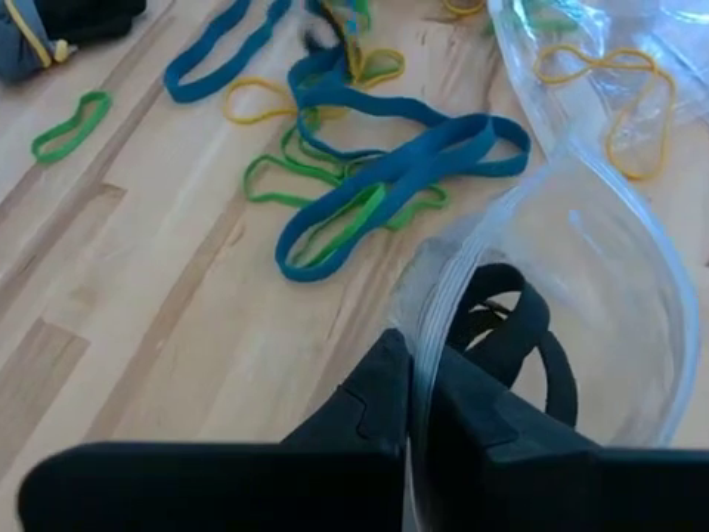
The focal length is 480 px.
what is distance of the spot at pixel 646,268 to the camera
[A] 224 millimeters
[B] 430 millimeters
[A] 224 millimeters
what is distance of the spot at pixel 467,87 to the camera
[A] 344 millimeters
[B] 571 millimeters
[A] 344 millimeters
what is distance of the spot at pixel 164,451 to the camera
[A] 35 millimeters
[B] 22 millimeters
[A] 35 millimeters
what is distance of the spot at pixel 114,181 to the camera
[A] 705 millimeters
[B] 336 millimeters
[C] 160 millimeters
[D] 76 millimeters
[B] 336 millimeters
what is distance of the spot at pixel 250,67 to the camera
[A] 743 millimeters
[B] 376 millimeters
[B] 376 millimeters
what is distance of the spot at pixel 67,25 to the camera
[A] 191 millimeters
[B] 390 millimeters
[B] 390 millimeters
